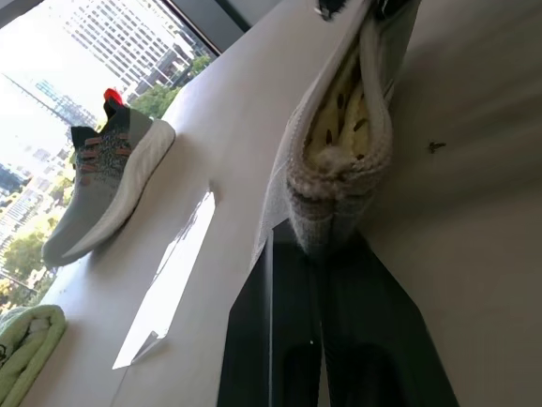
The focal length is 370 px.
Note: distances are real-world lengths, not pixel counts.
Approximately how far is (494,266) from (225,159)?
24.4 cm

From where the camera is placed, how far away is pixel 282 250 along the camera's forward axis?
7.3 centimetres

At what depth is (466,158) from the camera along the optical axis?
0.124m

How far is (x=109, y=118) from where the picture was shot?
0.504 meters

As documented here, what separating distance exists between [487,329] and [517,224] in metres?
0.030

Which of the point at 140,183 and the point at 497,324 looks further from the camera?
the point at 140,183

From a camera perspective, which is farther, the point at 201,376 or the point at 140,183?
the point at 140,183

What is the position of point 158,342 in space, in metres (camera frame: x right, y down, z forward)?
(-0.064, 0.079, 0.211)

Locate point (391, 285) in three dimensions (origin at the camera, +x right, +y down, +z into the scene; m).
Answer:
(0.022, 0.015, 0.068)

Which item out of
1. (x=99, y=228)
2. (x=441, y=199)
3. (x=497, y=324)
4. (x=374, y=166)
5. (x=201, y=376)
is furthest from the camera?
(x=99, y=228)

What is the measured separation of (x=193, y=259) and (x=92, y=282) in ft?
0.700

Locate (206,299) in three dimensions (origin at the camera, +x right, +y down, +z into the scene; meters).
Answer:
(-0.034, 0.052, 0.199)

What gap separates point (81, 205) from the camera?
429 millimetres

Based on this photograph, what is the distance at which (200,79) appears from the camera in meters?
0.708

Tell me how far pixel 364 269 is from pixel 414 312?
0.44 inches

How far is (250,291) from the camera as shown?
71 mm

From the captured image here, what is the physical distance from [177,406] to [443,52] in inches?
7.85

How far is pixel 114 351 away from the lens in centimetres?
25.1

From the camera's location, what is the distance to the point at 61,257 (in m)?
0.432

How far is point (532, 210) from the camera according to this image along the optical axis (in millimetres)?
98

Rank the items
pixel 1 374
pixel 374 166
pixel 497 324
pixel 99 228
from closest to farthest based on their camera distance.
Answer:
pixel 374 166, pixel 497 324, pixel 1 374, pixel 99 228

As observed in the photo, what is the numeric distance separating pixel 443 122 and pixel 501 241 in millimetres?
62
